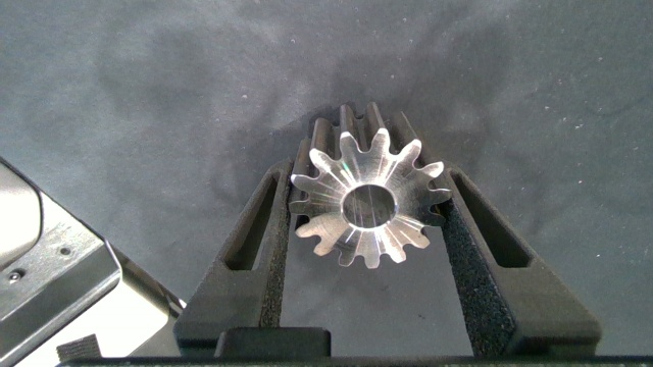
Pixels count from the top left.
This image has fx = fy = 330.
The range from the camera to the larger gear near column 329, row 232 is 10.6 centimetres.
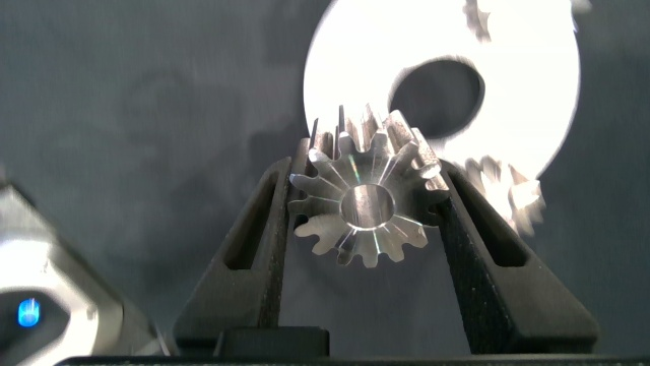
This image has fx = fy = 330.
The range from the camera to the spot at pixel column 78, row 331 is 31.2 centimetres.
